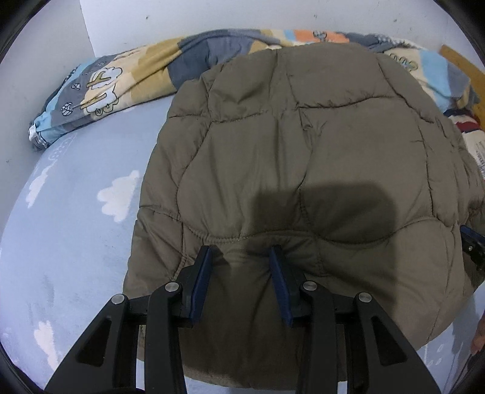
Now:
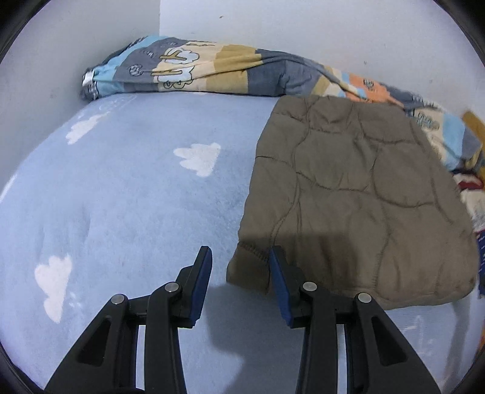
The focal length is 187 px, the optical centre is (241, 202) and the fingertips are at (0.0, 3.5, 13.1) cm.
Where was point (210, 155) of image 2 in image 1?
[128, 190]
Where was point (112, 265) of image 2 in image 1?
[71, 328]
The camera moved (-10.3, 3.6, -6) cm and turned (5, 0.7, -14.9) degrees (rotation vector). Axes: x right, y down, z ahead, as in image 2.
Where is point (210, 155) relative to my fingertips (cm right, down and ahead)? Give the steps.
Same point in image 1: (128, 190)
Lens distortion: too large to triangulate
Depth by eye ≈ 28.1 cm
Right of the camera ≈ -4.8 cm
Down from the camera ≈ -7.3 cm
Offset = (right, down, depth) − fingertips = (-4.8, -7.3, 28.1) − (0.0, 3.5, 13.1) = (-4.8, -10.8, 15.0) cm
If I closed now, would that point be between the fingertips? no
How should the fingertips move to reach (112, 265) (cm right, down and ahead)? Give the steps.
Same point in image 1: (71, 328)
Lens distortion: too large to triangulate
Depth by eye ≈ 16.1 cm
Right of the camera ≈ -14.2 cm
Down from the camera ≈ 6.9 cm
Offset = (right, down, depth) − fingertips = (-14.2, 6.9, 16.1) − (0.0, 3.5, 13.1) = (-14.2, 3.4, 3.0) cm
If I closed now, would that point be between the fingertips? no
